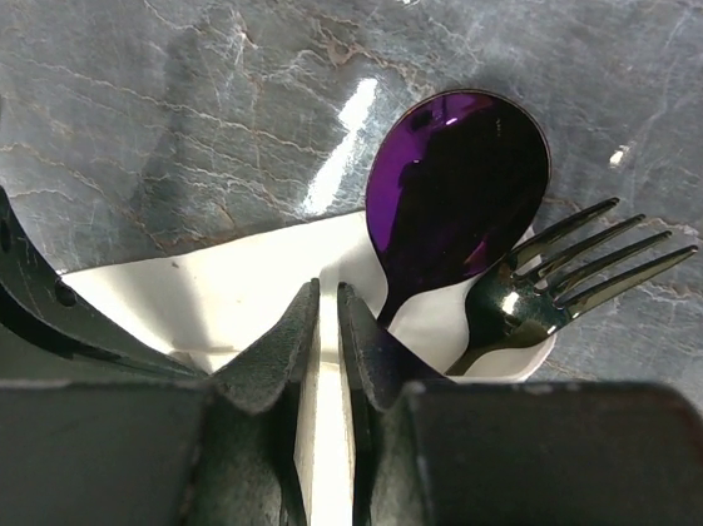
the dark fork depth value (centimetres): 12.5
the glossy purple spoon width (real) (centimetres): 5.0
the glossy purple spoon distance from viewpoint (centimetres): 11.8
